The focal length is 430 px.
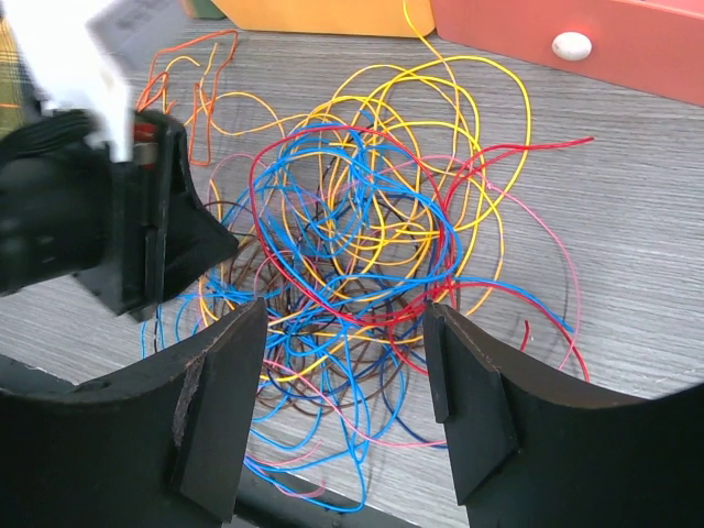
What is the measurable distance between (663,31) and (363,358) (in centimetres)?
24.9

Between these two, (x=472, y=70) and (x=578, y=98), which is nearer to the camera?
(x=578, y=98)

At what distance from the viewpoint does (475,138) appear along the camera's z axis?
0.957 feet

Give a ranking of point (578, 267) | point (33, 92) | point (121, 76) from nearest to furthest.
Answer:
point (121, 76), point (33, 92), point (578, 267)

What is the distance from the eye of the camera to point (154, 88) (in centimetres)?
38.6

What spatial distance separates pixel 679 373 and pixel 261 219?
28.6 centimetres

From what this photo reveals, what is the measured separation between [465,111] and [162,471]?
28.8cm

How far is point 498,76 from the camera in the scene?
294 mm

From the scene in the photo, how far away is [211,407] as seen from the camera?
0.095 m

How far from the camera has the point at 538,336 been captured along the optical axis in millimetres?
266

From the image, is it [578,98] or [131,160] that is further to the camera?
[578,98]

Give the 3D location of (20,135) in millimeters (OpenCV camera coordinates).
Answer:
(-130, -50, 166)

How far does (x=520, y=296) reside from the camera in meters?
0.271

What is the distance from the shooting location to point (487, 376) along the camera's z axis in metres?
0.087

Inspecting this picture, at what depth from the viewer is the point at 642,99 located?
0.265 metres

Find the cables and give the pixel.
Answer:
(363, 220)

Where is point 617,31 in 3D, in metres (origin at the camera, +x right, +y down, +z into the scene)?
(0.142, -0.125, 0.229)

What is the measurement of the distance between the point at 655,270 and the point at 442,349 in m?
0.194
